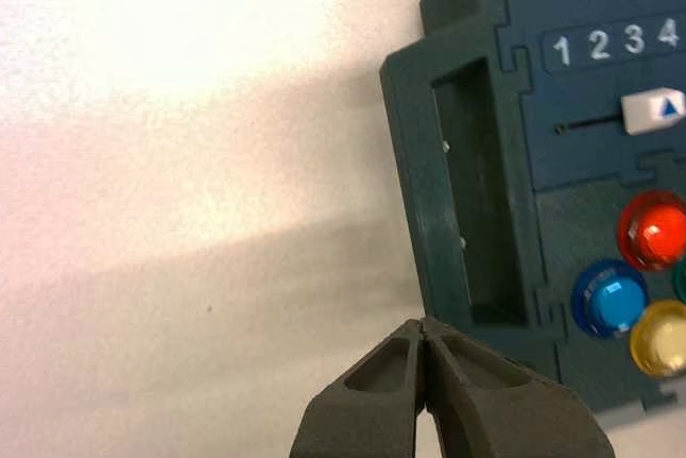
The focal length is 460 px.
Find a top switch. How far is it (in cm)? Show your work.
Pixel: (655, 108)
Edge pixels: (650, 91), (659, 129)
Apparent size = √((659 - 650)² + (129 - 91)²) = 39 px
Physical size ≈ 1.4 cm
Distance = focal length · physical size / apparent size = 460 · 1.4 / 39 = 16.5 cm
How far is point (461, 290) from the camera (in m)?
0.180
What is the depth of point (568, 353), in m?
0.191
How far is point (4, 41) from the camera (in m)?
0.217
